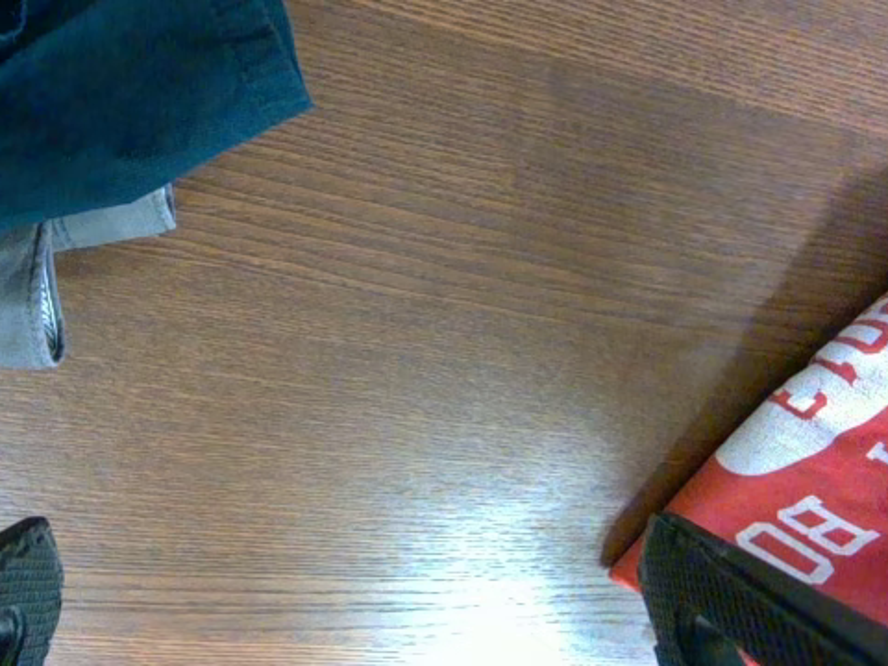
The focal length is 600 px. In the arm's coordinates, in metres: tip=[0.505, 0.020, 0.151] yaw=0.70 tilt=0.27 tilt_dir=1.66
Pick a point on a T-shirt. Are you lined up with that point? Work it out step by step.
T-shirt: pixel (855, 444)
Going straight down, the gripper lands at: (291, 324)
Gap right in the picture ≈ 0.252 m
Gap up in the picture ≈ -0.056 m
Picture right, in the arm's axes = (cos(yaw), sin(yaw)) = (cos(0.70), sin(0.70)) = (0.765, 0.644)
Picture up, in the arm's axes = (-sin(yaw), cos(yaw)) = (-0.644, 0.765)
Move = gap right × picture right + gap up × picture up = 0.252 × (0.765, 0.644) + (-0.056) × (-0.644, 0.765) = (0.229, 0.119) m
New position = tip + move = (0.505, 0.020) + (0.229, 0.119) = (0.734, 0.139) m
Distance to move = √(0.229² + 0.119²) = 0.258 m
Lined up (within 0.02 m)? 0.258 ≥ 0.02, so no
